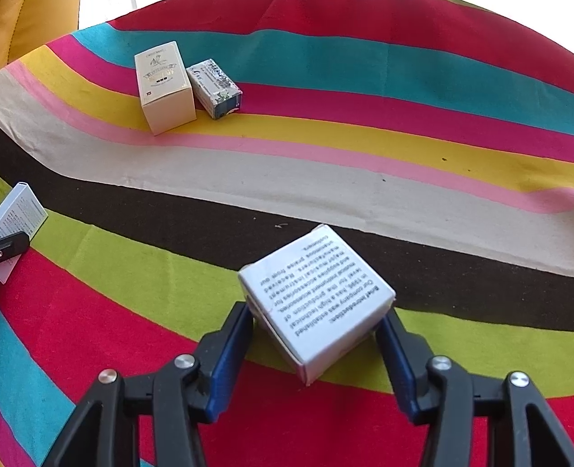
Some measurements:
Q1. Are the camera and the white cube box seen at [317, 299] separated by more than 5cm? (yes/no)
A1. Yes

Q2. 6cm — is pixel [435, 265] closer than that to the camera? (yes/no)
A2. No

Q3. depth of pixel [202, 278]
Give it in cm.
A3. Around 14.5cm

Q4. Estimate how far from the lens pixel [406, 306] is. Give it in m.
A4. Around 0.128m

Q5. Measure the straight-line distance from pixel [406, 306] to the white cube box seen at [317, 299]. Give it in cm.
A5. Around 6.3cm

